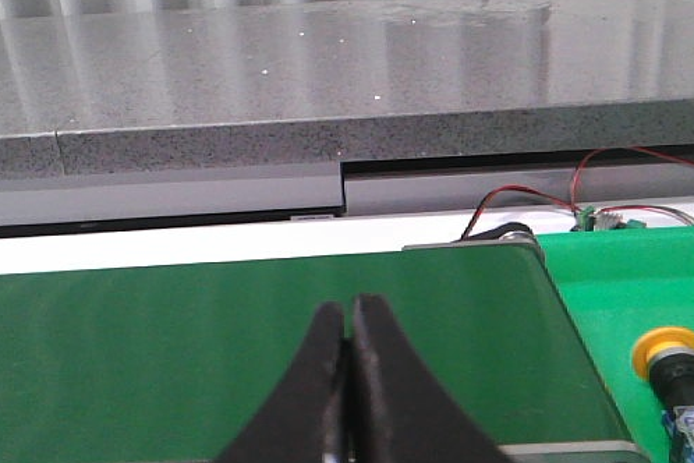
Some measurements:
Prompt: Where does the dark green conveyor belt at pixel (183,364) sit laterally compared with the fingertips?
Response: Left by 79 mm

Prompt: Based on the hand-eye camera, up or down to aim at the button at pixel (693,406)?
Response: Down

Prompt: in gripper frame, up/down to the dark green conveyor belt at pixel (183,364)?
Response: Down by 128 mm

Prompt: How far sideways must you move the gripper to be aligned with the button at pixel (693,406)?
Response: Right by 160 mm

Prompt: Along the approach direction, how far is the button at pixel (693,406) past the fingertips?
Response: 169 mm

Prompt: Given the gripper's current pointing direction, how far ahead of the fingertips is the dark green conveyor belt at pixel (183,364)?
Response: 168 mm

